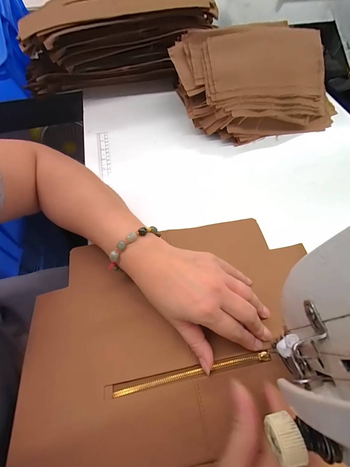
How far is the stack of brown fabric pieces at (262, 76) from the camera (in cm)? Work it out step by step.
Opposite edges: (176, 86), (325, 86)
Real size ≈ 28.3 cm
Apparent size = 325 - 176 = 149 px
Focal length ≈ 220 px
Distance = focal length × real size / apparent size = 220 × 28.3 / 149 = 41.8 cm
